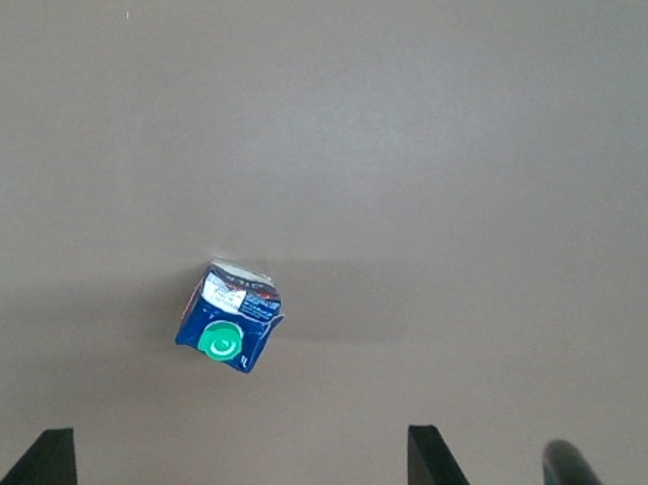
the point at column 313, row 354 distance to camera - 667mm
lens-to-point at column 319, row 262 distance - 657mm
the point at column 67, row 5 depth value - 604mm
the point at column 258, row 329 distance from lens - 457mm
